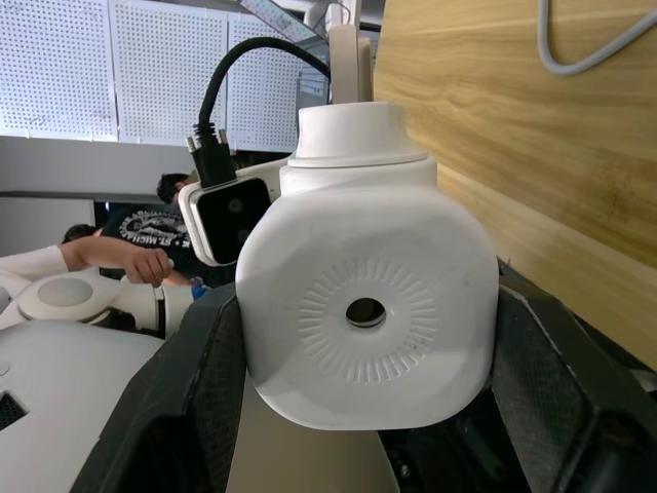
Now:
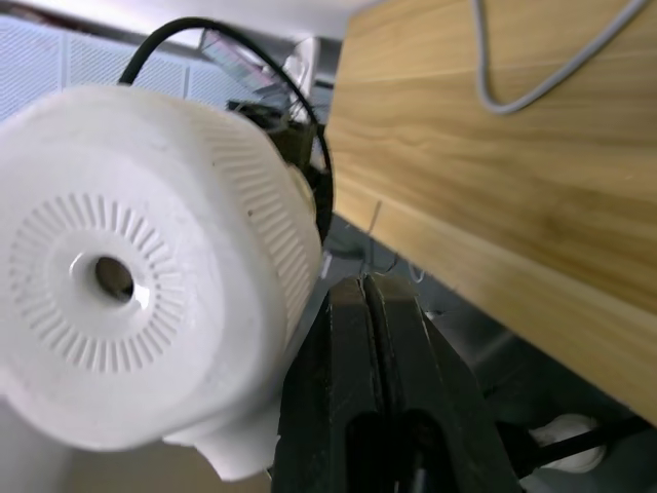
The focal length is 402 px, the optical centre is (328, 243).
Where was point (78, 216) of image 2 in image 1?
moved
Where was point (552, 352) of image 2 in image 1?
[611, 334]
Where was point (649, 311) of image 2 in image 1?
out of view
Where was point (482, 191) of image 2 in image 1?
[540, 160]
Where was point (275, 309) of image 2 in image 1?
moved
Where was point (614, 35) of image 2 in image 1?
out of view
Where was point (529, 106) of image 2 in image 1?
[597, 66]
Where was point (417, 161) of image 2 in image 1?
[469, 125]
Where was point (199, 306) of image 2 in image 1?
moved
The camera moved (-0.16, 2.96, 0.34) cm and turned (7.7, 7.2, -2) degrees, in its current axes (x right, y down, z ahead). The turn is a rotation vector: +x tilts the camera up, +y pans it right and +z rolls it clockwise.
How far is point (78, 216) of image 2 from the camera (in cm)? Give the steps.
Same point in image 1: it moved, so can't triangulate
Depth ≈ 6.2 cm
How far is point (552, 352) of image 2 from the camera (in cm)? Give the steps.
Same point in image 1: (611, 334)
Lens distortion: small
With the camera's turn undone = (611, 334) rotated by (-7.7, -7.2, 2) degrees = (547, 392)
Shift in y = 392 − 352 = 40 px
Pixels from centre = 392 − 243 = 149 px
Depth = (focal length × move down − pixels from centre × move ahead) / shift = (402 × 2.96 − 149 × 0.34) / 40 = (1189.92 − 50.66) / 40 = 1139.26 / 40 = 28.5 cm
